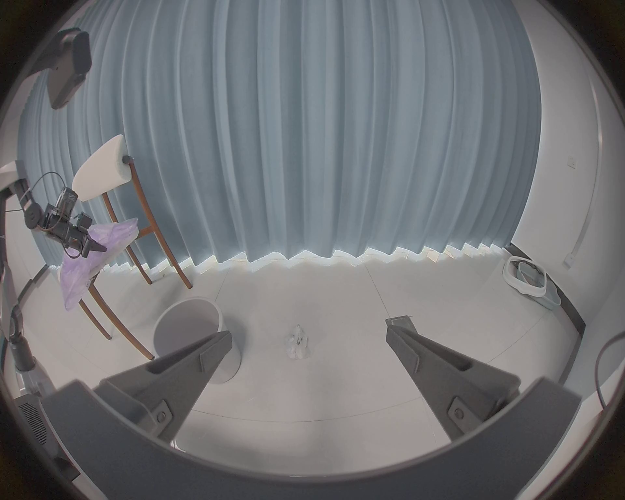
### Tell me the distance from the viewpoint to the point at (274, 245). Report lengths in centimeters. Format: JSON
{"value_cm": 98.0}

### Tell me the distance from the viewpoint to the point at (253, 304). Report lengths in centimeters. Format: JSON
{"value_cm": 73.1}

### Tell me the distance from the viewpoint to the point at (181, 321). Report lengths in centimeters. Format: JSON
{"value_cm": 44.4}

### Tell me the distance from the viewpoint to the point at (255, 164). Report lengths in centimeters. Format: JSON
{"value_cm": 71.4}

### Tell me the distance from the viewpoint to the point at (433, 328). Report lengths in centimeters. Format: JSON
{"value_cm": 58.6}

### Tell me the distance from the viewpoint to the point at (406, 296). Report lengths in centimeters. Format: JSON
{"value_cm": 74.6}

